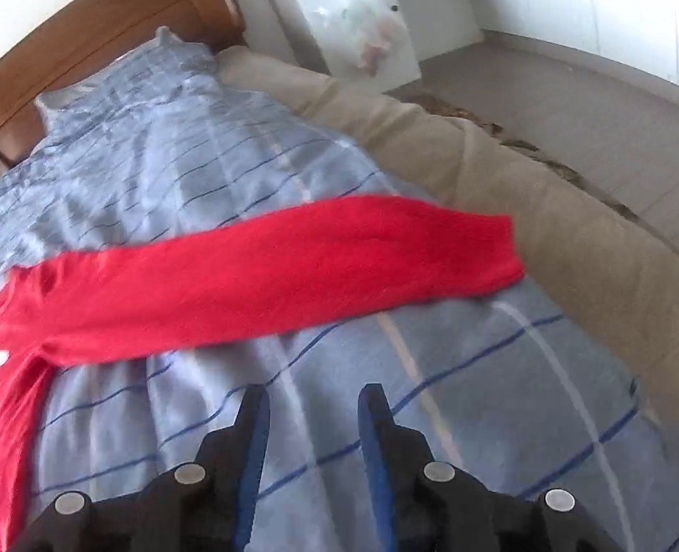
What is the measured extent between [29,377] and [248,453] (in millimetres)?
281

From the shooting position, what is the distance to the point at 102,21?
4.146 ft

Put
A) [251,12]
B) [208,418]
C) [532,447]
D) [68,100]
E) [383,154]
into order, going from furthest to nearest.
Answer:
[251,12], [68,100], [383,154], [208,418], [532,447]

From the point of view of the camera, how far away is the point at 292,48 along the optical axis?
1766mm

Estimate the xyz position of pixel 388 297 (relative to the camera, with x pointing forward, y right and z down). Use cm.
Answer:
(17.7, 2.2, 1.0)

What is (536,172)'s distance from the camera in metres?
0.277

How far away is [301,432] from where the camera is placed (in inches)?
5.68

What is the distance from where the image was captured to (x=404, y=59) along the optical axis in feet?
5.045

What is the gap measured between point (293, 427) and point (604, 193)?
3.744 feet

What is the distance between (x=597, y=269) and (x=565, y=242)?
1.09 inches

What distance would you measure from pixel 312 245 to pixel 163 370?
0.112 metres

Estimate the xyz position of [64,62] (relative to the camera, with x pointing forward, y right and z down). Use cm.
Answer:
(128.0, -118.6, -96.9)

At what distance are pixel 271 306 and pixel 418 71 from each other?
173.8 centimetres

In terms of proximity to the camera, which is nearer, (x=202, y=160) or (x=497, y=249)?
(x=497, y=249)

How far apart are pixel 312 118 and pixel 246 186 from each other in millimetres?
213

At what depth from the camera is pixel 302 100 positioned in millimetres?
560

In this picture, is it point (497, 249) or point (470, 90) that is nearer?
point (497, 249)

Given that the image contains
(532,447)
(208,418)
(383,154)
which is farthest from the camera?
(383,154)

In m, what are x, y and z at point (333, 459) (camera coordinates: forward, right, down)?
(0.132, -0.001, 0.065)

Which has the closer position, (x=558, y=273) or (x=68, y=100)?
(x=558, y=273)

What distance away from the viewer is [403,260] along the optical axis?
194 millimetres

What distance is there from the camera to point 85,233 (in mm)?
405

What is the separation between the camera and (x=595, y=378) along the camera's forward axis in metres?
0.121
